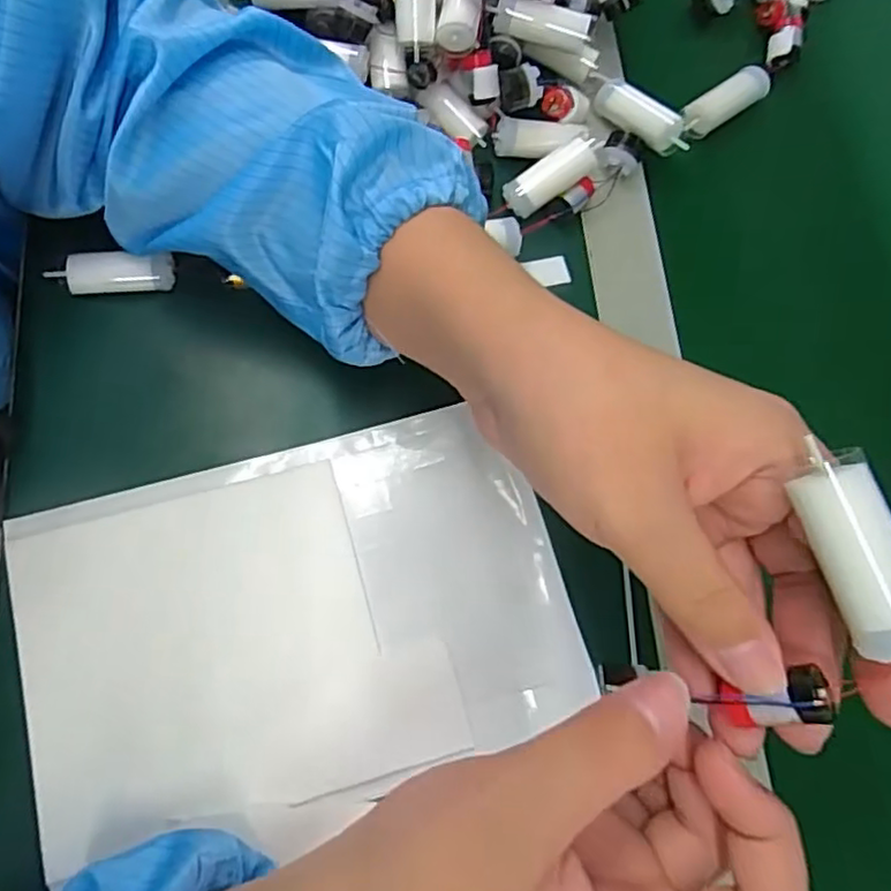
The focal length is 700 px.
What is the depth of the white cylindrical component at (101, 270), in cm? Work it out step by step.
Edges: (42, 275), (174, 269)
True size ≈ 6.5 cm
Size in pixels = √((174 - 42)² + (275 - 269)²) = 132 px
Distance from the camera = focal length × true size / size in pixels = 700 × 6.5 / 132 = 34.5 cm
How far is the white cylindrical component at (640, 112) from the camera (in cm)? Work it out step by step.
Edges: (595, 92), (688, 149)
True size ≈ 5.9 cm
Size in pixels = √((688 - 595)² + (149 - 92)²) = 109 px
Distance from the camera = focal length × true size / size in pixels = 700 × 5.9 / 109 = 37.9 cm
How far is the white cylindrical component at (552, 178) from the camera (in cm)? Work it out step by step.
Edges: (506, 206), (600, 145)
True size ≈ 5.9 cm
Size in pixels = √((600 - 506)² + (206 - 145)²) = 112 px
Distance from the camera = focal length × true size / size in pixels = 700 × 5.9 / 112 = 36.9 cm
